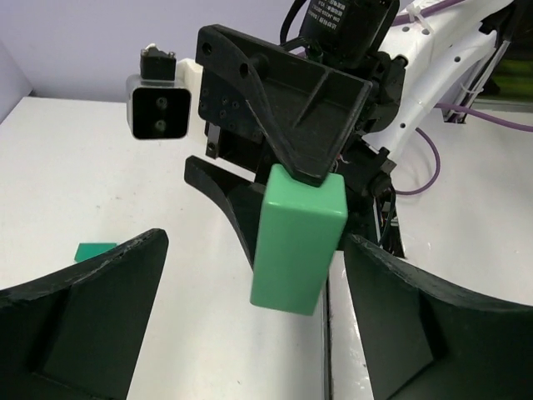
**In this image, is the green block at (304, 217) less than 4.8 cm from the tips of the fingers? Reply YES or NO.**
YES.

